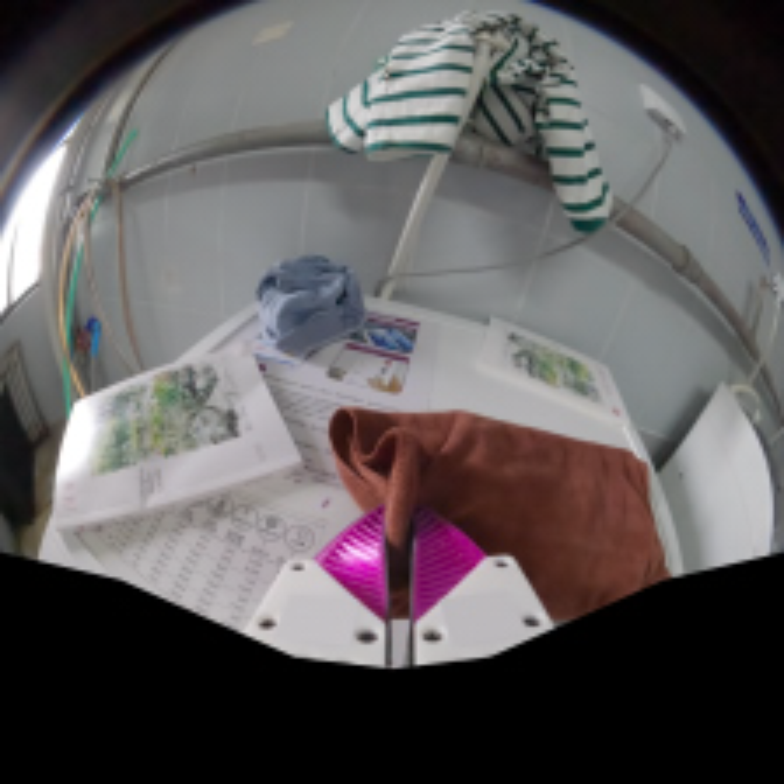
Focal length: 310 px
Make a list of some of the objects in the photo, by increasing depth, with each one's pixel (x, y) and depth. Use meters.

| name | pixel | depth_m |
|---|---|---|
| blue cloth | [306, 302] | 0.350 |
| white book | [509, 351] | 0.406 |

